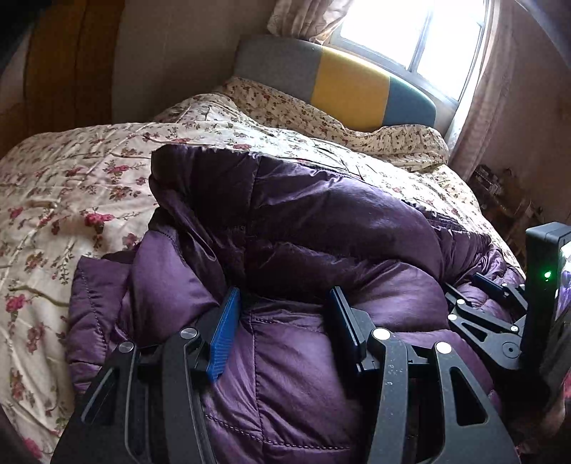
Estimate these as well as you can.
Q1. What is the distance between point x=262, y=292 and point x=172, y=139, measured point to point, in inches?
A1. About 11.7 inches apart.

Q2. What is the distance between point x=370, y=57 and point x=158, y=343, measured point to point, in inches?
A2. About 59.8 inches apart.

Q3. What is the distance between point x=167, y=283 and point x=239, y=204, measured point to point, in inches?
A3. About 2.3 inches apart.

Q4. depth from camera for point x=262, y=292
Give it in inches.
A4. About 4.9 inches from the camera.

Q5. Measured from the camera, is point x=167, y=283 farther than point x=263, y=268? Answer yes or no.
A5. no

